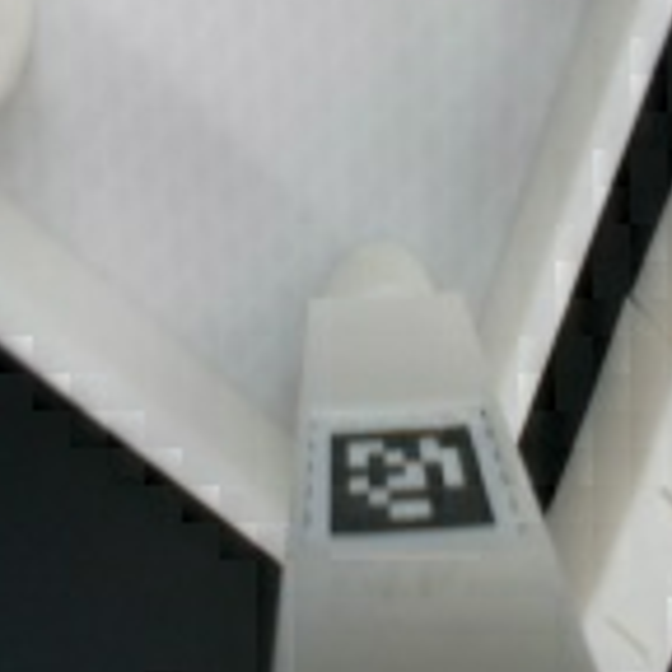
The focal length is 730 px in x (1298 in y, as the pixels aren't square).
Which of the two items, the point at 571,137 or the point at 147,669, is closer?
the point at 571,137

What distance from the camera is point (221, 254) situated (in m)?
0.172

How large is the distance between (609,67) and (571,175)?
0.014m

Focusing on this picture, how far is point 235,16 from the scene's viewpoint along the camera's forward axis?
164mm

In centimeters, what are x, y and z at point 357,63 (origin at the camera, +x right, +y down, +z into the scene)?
(0.5, -3.4, 16.6)

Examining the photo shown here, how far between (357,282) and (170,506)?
5.8 centimetres

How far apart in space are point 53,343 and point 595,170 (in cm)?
10.7

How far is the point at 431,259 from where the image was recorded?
0.568ft

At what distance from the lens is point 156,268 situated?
0.173 meters

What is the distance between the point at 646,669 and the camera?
0.160 meters

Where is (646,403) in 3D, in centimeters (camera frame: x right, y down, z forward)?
(6.8, 0.8, 15.9)

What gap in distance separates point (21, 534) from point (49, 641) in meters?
0.017

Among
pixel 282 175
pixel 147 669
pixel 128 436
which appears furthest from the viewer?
pixel 147 669

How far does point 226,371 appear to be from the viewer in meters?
0.177

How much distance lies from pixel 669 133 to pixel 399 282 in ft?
0.222

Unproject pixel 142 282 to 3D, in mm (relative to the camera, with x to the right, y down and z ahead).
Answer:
(-45, -7, 173)

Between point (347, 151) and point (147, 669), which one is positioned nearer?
point (347, 151)

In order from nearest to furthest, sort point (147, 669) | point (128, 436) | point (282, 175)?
1. point (128, 436)
2. point (282, 175)
3. point (147, 669)

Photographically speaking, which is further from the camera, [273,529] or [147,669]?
[147,669]

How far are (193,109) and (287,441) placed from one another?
0.048 metres

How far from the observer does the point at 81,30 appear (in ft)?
0.539

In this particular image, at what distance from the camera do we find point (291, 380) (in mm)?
178

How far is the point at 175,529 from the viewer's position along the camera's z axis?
0.609ft
